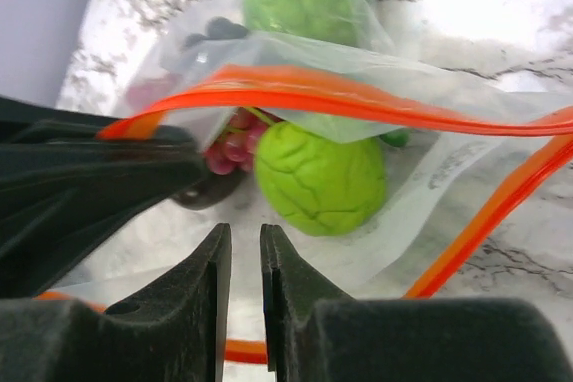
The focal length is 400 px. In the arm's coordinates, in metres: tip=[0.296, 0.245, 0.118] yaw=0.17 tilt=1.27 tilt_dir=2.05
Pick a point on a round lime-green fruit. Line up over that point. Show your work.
Round lime-green fruit: at (323, 184)
Where the gripper would land: (245, 230)
Offset right in the image ≈ -0.001 m
Offset up in the image ≈ 0.028 m
Image right, in the arm's axes = (cos(yaw), sin(yaw)) = (cos(0.17), sin(0.17)) = (0.986, 0.169)
Image up, in the arm's axes = (-sin(yaw), cos(yaw)) = (-0.169, 0.986)
Move = offset right × image right + offset up × image up = -0.001 × (0.986, 0.169) + 0.028 × (-0.169, 0.986) = (-0.006, 0.027) m
Target = tip + move = (0.296, 0.245) + (-0.006, 0.027) = (0.290, 0.272) m
Length of the move = √((-0.006)² + 0.027²) = 0.028 m
Lined up to begin with (within 0.02 m)? 0.028 ≥ 0.02, so no
